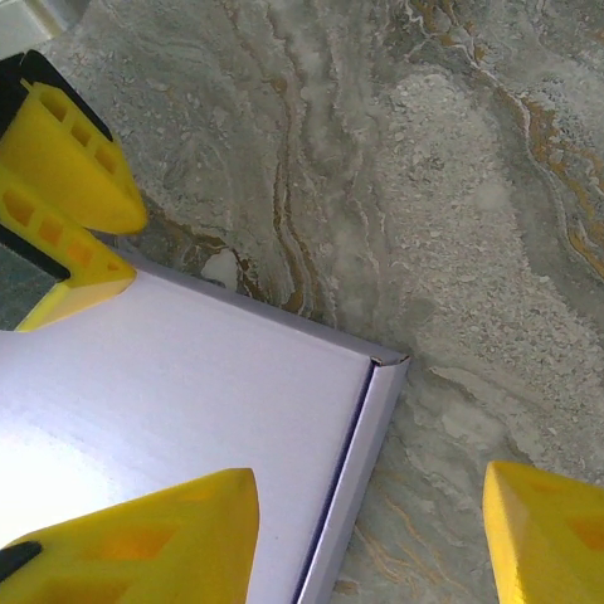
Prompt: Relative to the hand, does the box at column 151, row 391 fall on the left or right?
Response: left

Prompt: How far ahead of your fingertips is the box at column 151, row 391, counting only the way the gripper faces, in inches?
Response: 4

